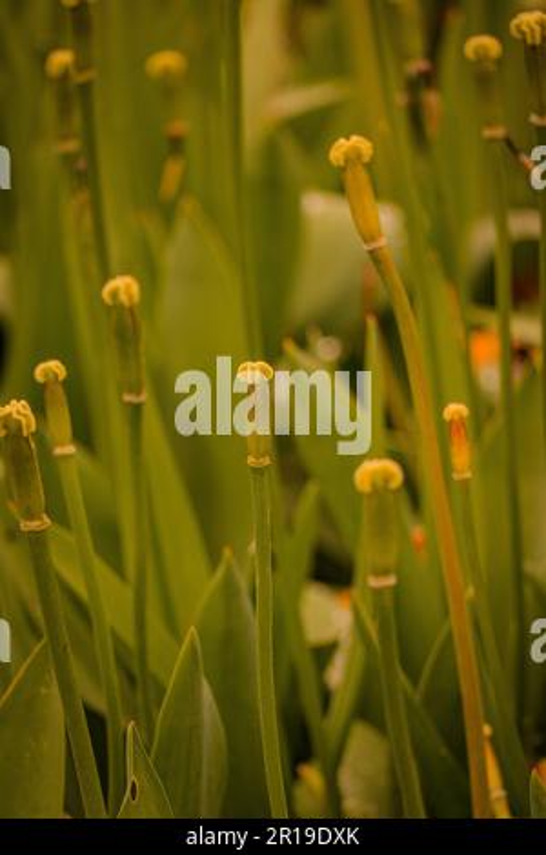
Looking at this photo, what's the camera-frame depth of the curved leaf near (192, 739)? Estimated at 85.5 cm.
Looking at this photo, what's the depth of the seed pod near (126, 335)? Estimated at 82.3 cm.
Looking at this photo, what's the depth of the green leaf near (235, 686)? Estimated at 89.9 cm.
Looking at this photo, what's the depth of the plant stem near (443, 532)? Estimated at 82.4 cm.
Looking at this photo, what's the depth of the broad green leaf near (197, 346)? Estimated at 113.6 cm.
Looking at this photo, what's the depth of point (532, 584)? Estimated at 97.6 cm.
